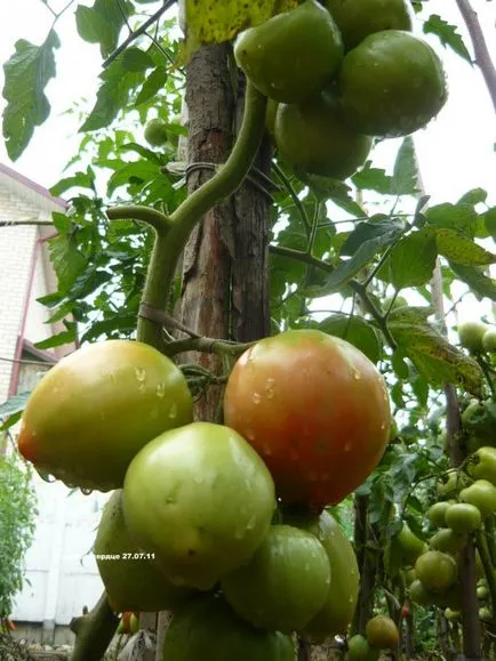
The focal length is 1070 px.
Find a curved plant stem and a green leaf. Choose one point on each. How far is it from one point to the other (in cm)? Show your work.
Curved plant stem: at (192, 214), depth ≈ 59.0 cm
Green leaf: at (354, 264), depth ≈ 60.3 cm
Gap in the image plane ≈ 9.4 cm
Depth gap = 60.3 - 59.0 = 1.3 cm
Total distance = √(gap in the image plane² + depth gap²) = √(9.4² + 1.3²) = 9.5 cm
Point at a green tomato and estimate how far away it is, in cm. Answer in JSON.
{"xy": [103, 411], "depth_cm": 49.5}
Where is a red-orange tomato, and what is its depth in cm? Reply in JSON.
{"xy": [311, 414], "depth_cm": 50.0}
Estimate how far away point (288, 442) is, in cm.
49.8
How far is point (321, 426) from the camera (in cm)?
49.9
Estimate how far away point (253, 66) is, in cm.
57.5
